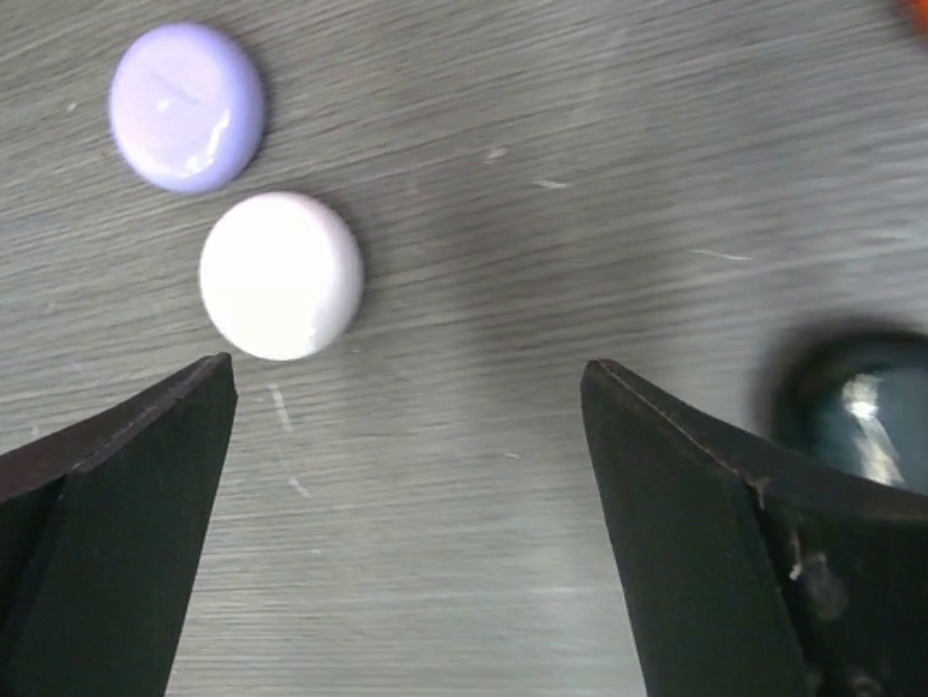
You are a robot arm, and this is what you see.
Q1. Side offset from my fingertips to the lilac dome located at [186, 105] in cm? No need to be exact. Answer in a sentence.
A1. Relative to the jaws, the side-to-side position of the lilac dome located at [186, 105] is 6 cm left.

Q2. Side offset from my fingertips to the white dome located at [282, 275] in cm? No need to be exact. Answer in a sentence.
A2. Relative to the jaws, the side-to-side position of the white dome located at [282, 275] is 4 cm left.

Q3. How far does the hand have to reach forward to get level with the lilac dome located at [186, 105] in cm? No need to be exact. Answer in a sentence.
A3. Depth-wise, along the approach, the lilac dome located at [186, 105] lies in front of the fingers by 8 cm.

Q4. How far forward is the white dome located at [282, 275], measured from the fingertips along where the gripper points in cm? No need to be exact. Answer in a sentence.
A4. In the pointing direction, the distance still to close between the jaws and the white dome located at [282, 275] is 4 cm.

